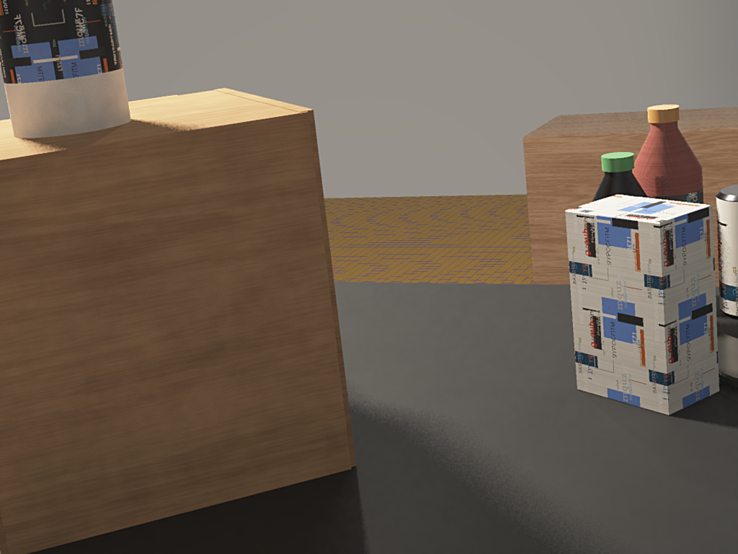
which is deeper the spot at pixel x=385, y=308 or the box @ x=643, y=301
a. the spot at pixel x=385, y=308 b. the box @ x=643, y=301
a. the spot at pixel x=385, y=308
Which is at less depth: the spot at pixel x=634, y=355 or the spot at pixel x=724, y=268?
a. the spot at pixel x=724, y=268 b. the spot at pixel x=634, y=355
b. the spot at pixel x=634, y=355
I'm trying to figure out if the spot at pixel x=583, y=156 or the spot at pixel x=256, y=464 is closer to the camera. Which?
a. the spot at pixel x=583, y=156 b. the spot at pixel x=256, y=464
b. the spot at pixel x=256, y=464
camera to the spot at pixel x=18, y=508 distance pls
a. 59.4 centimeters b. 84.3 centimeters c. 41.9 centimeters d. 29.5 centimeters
b. 84.3 centimeters
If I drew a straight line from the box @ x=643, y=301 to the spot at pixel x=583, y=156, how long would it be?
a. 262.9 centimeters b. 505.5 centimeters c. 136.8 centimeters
a. 262.9 centimeters
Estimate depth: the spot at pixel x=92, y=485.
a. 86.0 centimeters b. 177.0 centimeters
a. 86.0 centimeters
